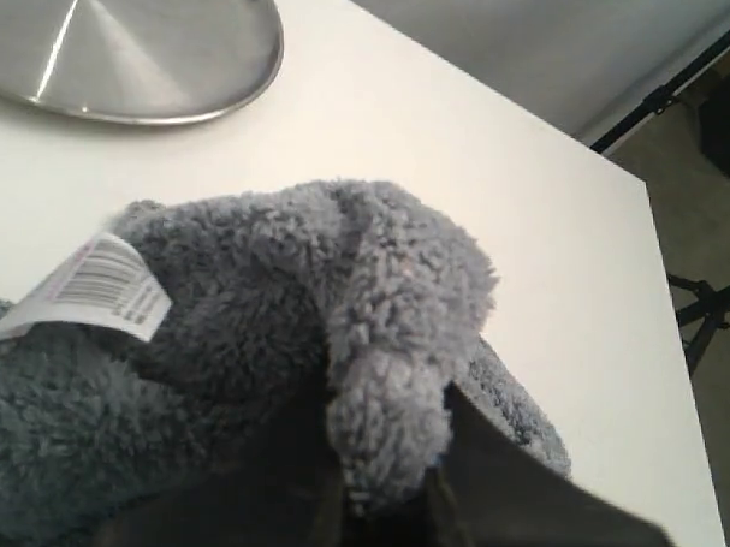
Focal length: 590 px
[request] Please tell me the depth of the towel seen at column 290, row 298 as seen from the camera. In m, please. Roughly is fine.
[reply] The towel seen at column 290, row 298 sits about 0.12 m away.
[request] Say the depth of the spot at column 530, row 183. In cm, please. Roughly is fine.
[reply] That's 53 cm.
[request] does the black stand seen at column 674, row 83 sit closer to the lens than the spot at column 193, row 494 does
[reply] No.
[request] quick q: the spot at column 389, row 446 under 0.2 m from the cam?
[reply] Yes.
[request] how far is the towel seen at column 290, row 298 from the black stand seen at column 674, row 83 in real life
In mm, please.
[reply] roughly 1007 mm
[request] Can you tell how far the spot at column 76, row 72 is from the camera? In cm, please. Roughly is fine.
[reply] I'd say 34 cm.
